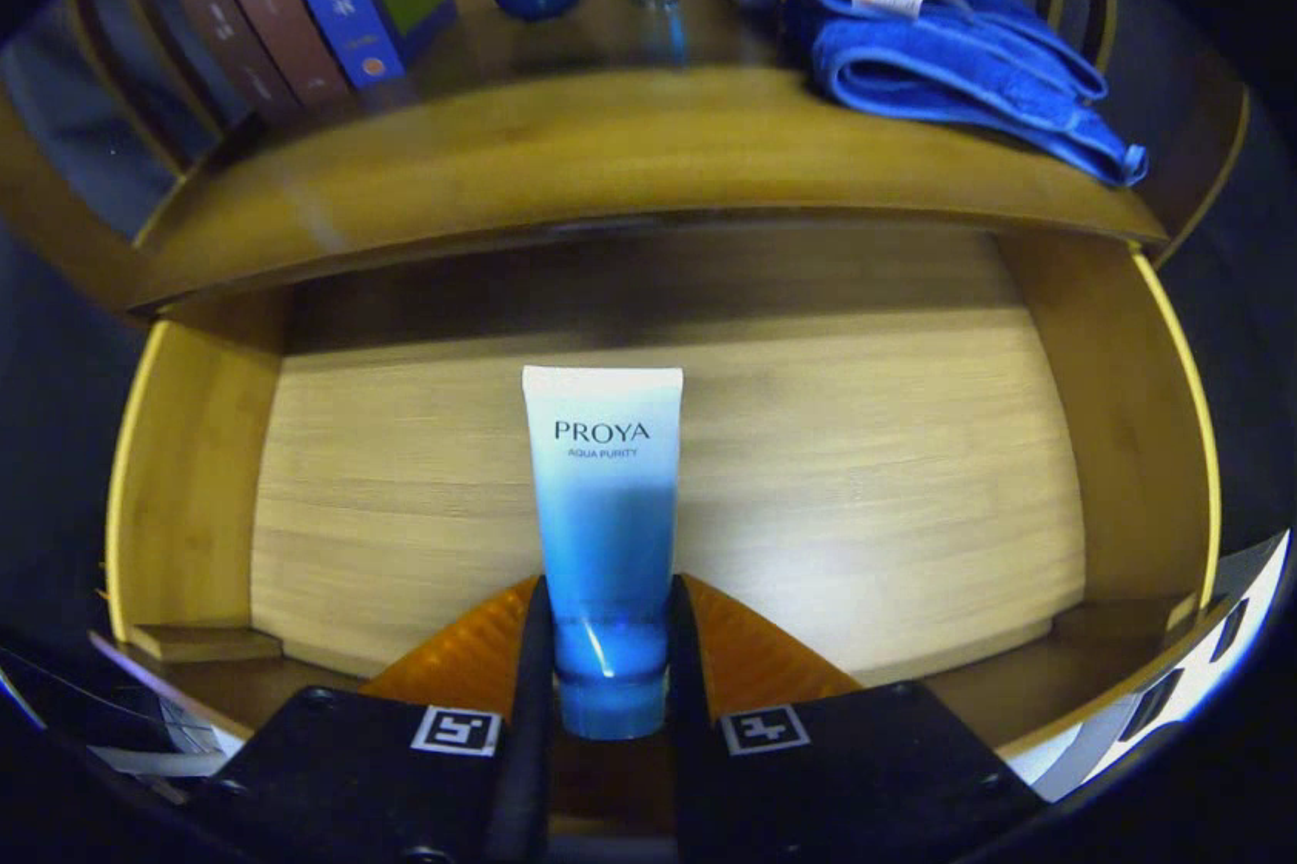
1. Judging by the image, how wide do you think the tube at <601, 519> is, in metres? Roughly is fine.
~0.04 metres.
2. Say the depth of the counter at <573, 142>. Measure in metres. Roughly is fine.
~0.17 metres.
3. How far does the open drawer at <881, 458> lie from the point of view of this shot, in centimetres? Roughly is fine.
~22 centimetres.
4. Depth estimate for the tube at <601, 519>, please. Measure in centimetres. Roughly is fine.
~13 centimetres.
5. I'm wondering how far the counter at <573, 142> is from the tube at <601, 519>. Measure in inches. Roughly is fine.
~6 inches.
